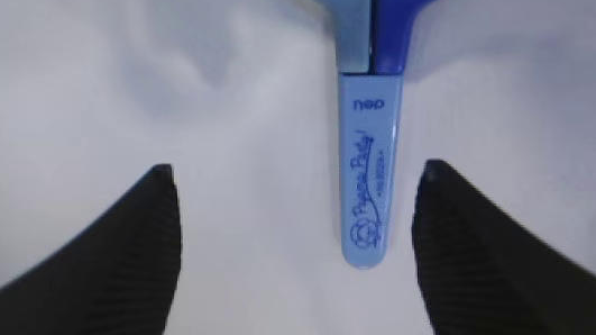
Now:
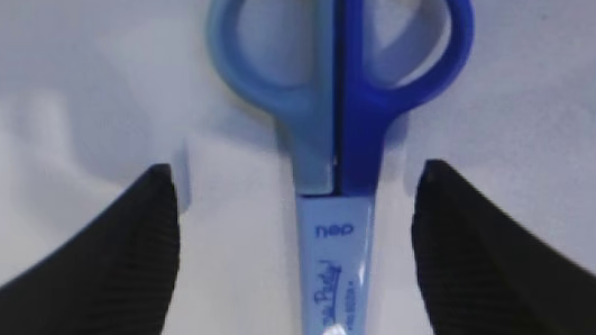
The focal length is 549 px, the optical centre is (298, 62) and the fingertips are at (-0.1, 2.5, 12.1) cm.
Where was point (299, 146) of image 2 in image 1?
[343, 30]
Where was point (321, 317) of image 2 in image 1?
[356, 182]
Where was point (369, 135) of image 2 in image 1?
[399, 25]
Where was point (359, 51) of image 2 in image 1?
out of view
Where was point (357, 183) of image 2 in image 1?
[389, 64]
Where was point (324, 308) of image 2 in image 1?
[359, 174]
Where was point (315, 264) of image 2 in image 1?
[352, 134]
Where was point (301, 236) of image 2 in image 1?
[341, 108]
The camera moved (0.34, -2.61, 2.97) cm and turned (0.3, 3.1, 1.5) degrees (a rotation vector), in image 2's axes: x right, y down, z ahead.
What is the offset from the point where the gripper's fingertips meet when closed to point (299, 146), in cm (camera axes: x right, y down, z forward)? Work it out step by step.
Match in image 1: (343, 30)
Lens distortion: small
With the camera's turn undone = (343, 30) rotated by (-0.3, -3.1, -1.5) degrees = (312, 32)
Disparity in y = 32 − 146 = -114 px
Pixels from centre = 32 − 62 = -30 px
Depth = (focal length × move down − pixels from centre × move ahead) / disparity = (549 × (-2.61) − (-30) × 2.97) / (-114) = (-1432.89 − (-89.1)) / (-114) = -1343.79 / (-114) = 11.8 cm
Right of the camera = (x − centre x) × depth / focal length = (299 − 298) × 11.8 / 549 = 0.0 cm
Down from the camera = (y − centre y) × depth / focal length = (146 − 62) × 11.8 / 549 = 1.8 cm
Offset = (right, down, depth) − fingertips = (0.0, 1.8, 11.8) − (-0.1, 2.5, 12.1) = (0.1, -0.7, -0.3) cm
Between the fingers? yes
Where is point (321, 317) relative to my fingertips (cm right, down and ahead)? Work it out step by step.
Match in image 1: (356, 182)
Lens distortion: small
With the camera's turn undone = (356, 182) rotated by (-0.3, -3.1, -1.5) degrees = (329, 183)
Disparity in y = 183 − 317 = -134 px
Pixels from centre = 183 − 62 = 121 px
Depth = (focal length × move down − pixels from centre × move ahead) / disparity = (549 × (-2.61) − 121 × 2.97) / (-134) = (-1432.89 − 359.37) / (-134) = -1792.26 / (-134) = 13.4 cm
Right of the camera = (x − centre x) × depth / focal length = (321 − 298) × 13.4 / 549 = 0.6 cm
Down from the camera = (y − centre y) × depth / focal length = (317 − 62) × 13.4 / 549 = 6.2 cm
Offset = (right, down, depth) − fingertips = (0.6, 6.2, 13.4) − (-0.1, 2.5, 12.1) = (0.7, 3.7, 1.3) cm
Between the fingers? no
